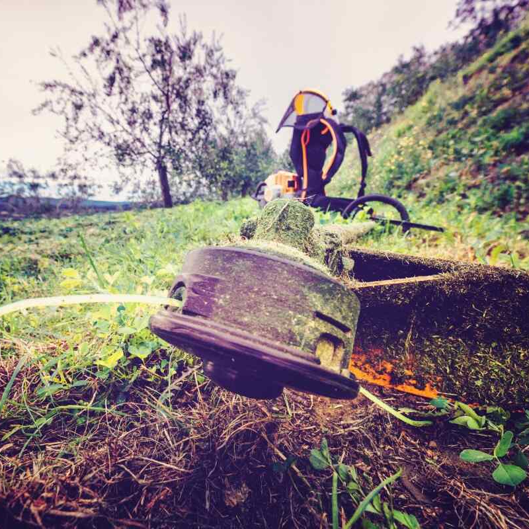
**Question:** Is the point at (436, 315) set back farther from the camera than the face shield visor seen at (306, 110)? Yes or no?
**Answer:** no

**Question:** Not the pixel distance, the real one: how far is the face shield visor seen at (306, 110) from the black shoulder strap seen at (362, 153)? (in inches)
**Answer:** My estimate is 13.0 inches.

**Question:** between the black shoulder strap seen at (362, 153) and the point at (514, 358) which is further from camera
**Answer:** The black shoulder strap seen at (362, 153), by depth.

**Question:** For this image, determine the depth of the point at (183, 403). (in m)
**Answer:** Roughly 0.707 metres from the viewpoint.

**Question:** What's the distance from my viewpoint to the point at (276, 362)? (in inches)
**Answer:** Depth: 20.8 inches.

